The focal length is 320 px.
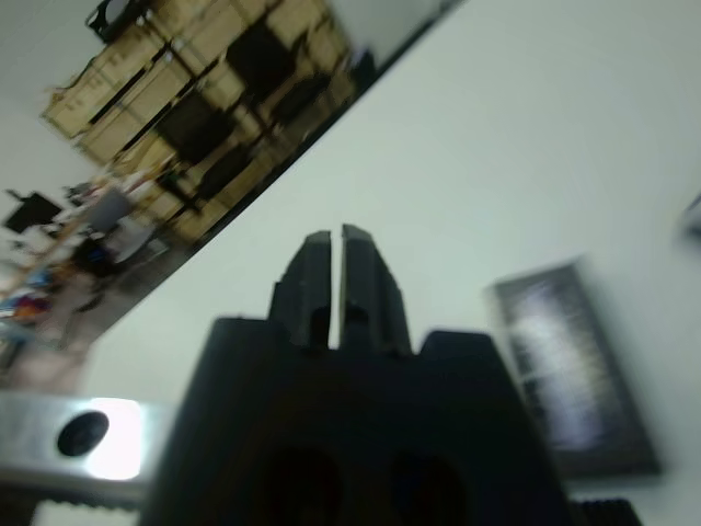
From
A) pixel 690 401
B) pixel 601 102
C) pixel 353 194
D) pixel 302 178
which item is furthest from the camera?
pixel 302 178

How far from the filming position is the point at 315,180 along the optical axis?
1.693 feet

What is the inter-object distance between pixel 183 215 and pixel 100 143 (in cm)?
72.8

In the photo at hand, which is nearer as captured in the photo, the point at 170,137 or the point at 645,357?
the point at 645,357

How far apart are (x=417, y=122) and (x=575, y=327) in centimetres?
35.0

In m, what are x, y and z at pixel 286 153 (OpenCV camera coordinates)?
(-0.350, -0.863, 2.517)

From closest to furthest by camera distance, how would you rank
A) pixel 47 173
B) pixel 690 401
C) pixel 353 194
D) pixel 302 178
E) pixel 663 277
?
1. pixel 690 401
2. pixel 663 277
3. pixel 353 194
4. pixel 302 178
5. pixel 47 173

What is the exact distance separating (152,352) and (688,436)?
541 mm

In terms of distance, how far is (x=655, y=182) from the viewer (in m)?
0.212

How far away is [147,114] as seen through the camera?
89.47 inches

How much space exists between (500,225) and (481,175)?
0.069 m

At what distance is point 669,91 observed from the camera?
0.792ft

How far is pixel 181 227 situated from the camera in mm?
2518

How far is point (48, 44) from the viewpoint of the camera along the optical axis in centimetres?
234.2

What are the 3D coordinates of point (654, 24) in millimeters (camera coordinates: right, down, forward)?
(307, -228, 286)

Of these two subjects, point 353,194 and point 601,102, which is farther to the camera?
point 353,194

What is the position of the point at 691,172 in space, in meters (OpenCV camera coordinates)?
(0.234, -0.060, 0.201)

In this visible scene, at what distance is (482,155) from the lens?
0.325 meters

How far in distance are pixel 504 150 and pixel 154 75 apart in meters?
2.593

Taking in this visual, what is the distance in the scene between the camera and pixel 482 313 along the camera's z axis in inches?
8.95

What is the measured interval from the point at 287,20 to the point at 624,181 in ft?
8.324

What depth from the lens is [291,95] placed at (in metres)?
2.246

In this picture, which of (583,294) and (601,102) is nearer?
(583,294)
